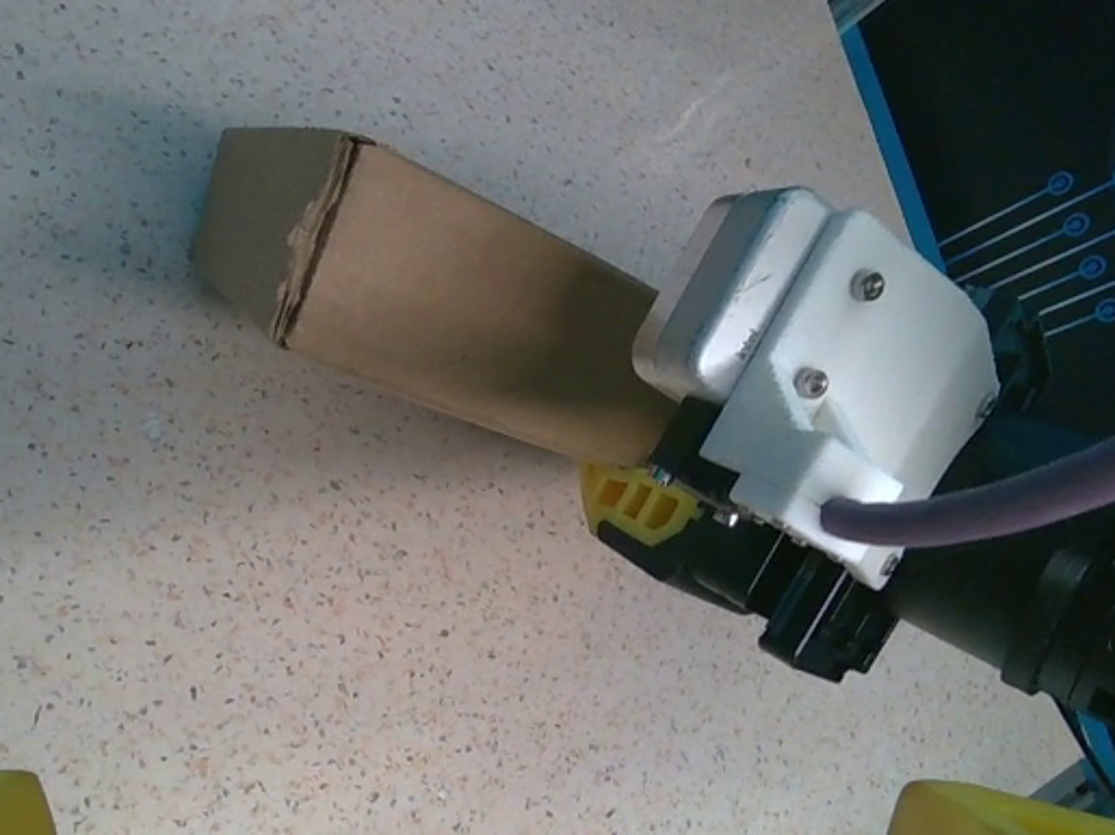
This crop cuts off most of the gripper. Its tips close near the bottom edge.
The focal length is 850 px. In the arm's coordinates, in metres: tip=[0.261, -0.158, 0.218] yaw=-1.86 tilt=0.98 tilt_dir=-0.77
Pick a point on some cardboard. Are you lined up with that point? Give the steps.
Cardboard: pixel (371, 264)
Going straight down, the gripper lands at: (83, 821)
Gap right in the image ≈ 0.017 m
Gap up in the image ≈ 0.122 m
Image right, in the arm's axes = (cos(yaw), sin(yaw)) = (cos(-1.86), sin(-1.86)) = (-0.285, -0.958)
Image up, in the arm's axes = (-sin(yaw), cos(yaw)) = (0.958, -0.285)
Move = gap right × image right + gap up × image up = 0.017 × (-0.285, -0.958) + 0.122 × (0.958, -0.285) = (0.112, -0.051) m
Target = tip + move = (0.261, -0.158) + (0.112, -0.051) = (0.373, -0.209) m
Length of the move = √(0.112² + (-0.051)²) = 0.123 m
Lined up (within 0.02 m)? 0.123 ≥ 0.02, so no
